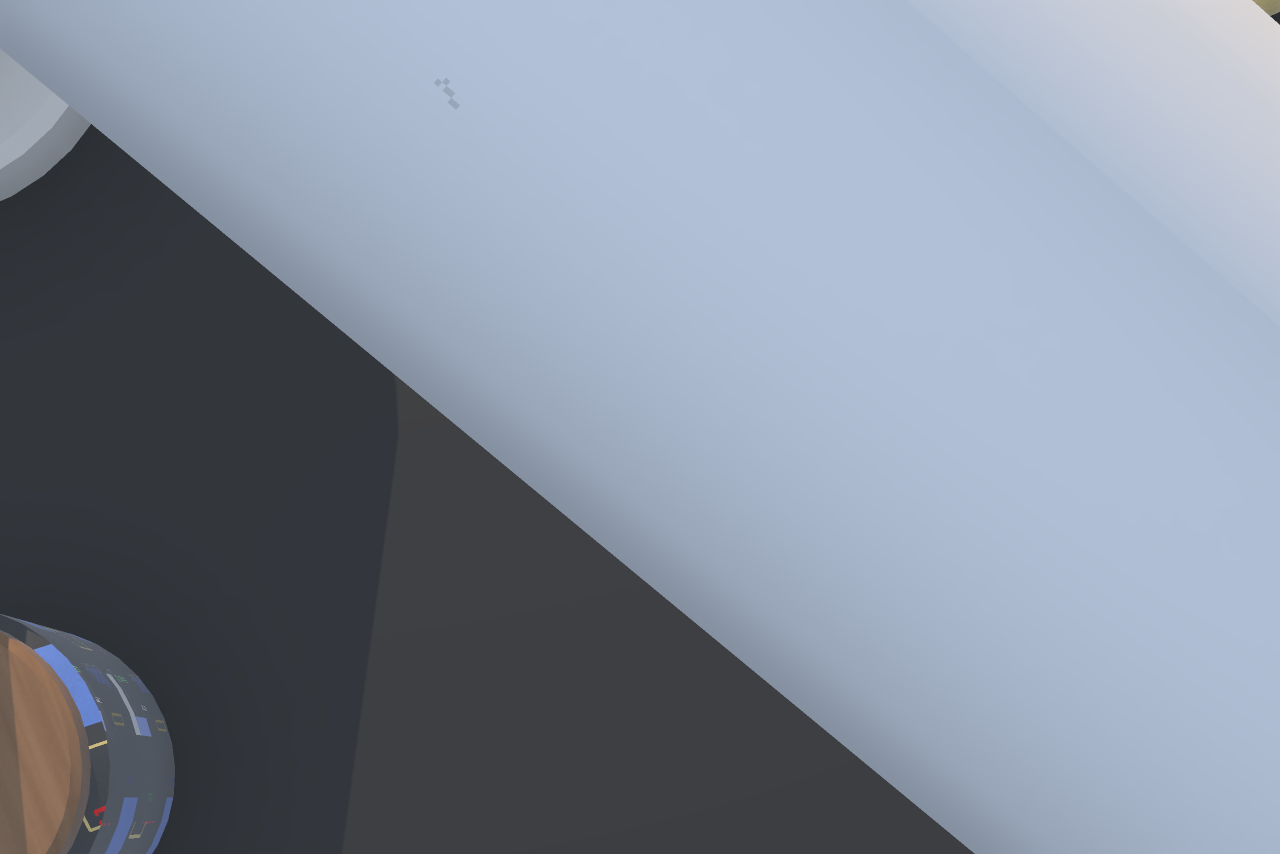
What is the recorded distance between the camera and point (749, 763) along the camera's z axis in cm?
80.7

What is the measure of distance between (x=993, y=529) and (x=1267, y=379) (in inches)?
0.83

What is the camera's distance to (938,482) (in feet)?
0.736

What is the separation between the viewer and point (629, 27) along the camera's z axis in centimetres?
21.6

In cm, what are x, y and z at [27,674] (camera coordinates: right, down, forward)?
(-12.7, 5.1, 68.7)

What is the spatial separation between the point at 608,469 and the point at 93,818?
489 mm

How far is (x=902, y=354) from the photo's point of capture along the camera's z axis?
0.727 ft

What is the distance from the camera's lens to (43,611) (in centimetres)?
81.2

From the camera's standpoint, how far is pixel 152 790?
766mm

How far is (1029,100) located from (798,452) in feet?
0.093

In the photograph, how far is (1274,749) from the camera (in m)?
0.229

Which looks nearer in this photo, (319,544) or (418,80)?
(418,80)

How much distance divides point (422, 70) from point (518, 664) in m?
0.598

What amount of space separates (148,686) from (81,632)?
2.1cm

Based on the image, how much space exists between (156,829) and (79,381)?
11.4cm

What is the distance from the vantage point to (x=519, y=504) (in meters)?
0.815

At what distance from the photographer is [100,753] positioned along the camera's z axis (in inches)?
27.71

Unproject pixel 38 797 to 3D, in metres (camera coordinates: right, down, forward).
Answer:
(-0.125, 0.077, 0.684)

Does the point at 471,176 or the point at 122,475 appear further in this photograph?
the point at 122,475

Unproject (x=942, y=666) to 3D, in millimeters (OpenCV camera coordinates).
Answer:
(21, 17, 233)
